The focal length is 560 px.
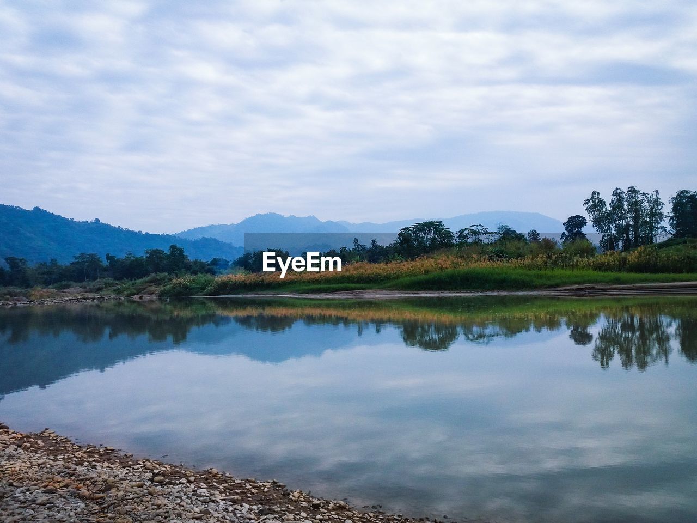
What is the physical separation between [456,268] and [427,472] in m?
23.3

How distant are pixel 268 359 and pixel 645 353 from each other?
6.30 meters

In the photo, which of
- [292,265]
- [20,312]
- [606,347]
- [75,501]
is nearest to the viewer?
[75,501]

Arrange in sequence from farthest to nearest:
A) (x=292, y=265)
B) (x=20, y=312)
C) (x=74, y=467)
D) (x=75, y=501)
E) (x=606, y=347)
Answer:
1. (x=292, y=265)
2. (x=20, y=312)
3. (x=606, y=347)
4. (x=74, y=467)
5. (x=75, y=501)

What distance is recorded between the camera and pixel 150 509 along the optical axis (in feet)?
13.0

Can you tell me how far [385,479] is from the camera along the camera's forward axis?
446 centimetres

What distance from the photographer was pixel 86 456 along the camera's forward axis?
531cm

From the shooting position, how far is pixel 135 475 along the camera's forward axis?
466 centimetres

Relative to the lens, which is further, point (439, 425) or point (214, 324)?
point (214, 324)

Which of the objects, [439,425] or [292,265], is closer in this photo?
[439,425]

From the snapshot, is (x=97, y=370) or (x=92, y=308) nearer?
(x=97, y=370)

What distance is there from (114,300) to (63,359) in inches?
1037

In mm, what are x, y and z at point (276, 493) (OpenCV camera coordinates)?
(-542, 1752, 4266)

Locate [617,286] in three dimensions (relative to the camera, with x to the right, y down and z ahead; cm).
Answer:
(1003, 92, 2102)

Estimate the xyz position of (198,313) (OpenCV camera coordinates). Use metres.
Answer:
(-5.73, 1.99, 21.55)

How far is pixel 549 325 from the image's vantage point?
1253cm

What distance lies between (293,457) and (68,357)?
8.55m

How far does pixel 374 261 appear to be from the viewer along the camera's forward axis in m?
40.6

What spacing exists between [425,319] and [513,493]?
10909 millimetres

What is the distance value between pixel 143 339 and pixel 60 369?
406 centimetres

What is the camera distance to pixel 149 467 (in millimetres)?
4867

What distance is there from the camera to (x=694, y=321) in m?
11.7

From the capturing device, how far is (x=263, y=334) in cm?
1384
